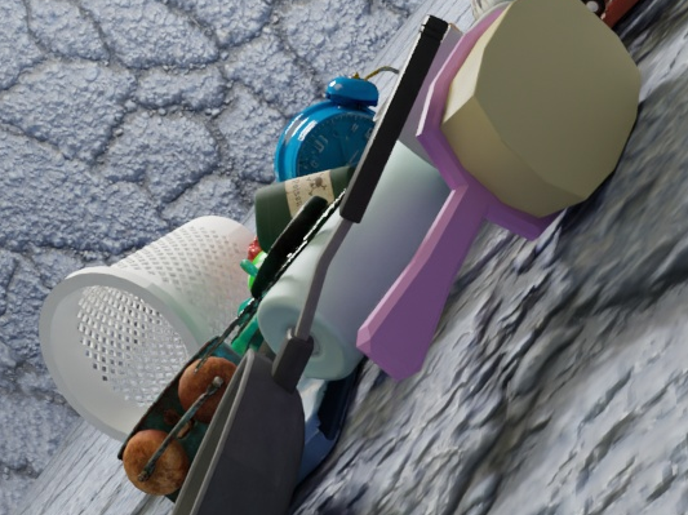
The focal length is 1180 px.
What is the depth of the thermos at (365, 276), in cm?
72.4
